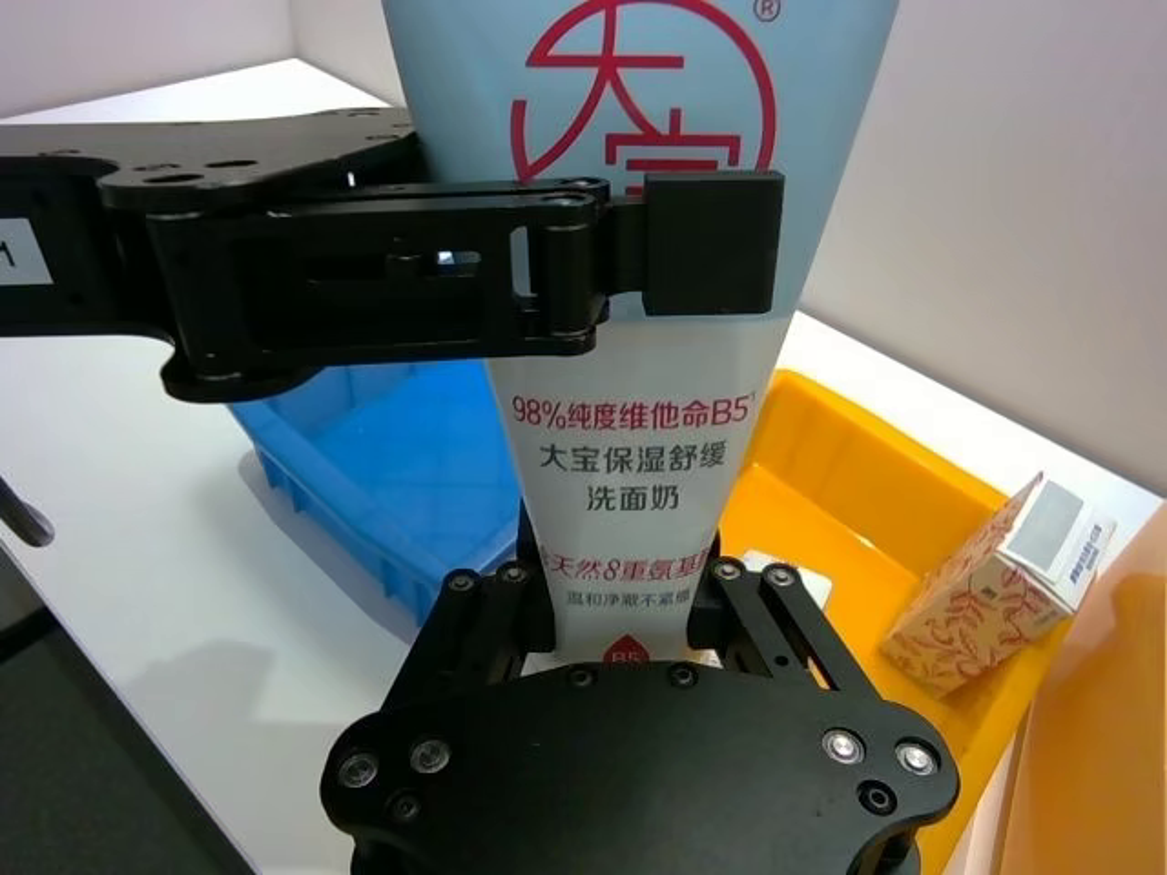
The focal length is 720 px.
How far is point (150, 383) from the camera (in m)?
0.431
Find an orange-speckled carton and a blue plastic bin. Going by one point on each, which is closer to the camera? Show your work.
Orange-speckled carton: at (1018, 575), depth ≈ 27.4 cm
Blue plastic bin: at (391, 454), depth ≈ 41.1 cm
Compare the depths: 27.4 < 41.1
Closer to the camera: orange-speckled carton
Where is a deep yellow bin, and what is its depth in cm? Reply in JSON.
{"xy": [841, 496], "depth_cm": 40.3}
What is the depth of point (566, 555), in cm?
14.0
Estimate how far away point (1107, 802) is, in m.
0.230
